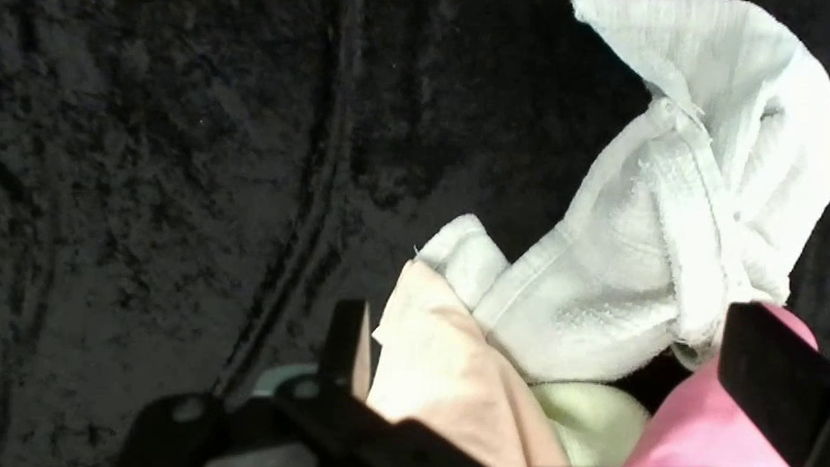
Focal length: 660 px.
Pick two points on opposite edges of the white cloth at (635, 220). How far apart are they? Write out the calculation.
Physical size ≈ 23.9 cm
Edge pixels: (541, 381), (761, 9)
Size in pixels = √((761 − 541)² + (381 − 9)²) = 432 px
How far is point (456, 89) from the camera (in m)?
0.388
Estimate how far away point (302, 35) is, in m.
0.390
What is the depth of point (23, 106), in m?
0.403
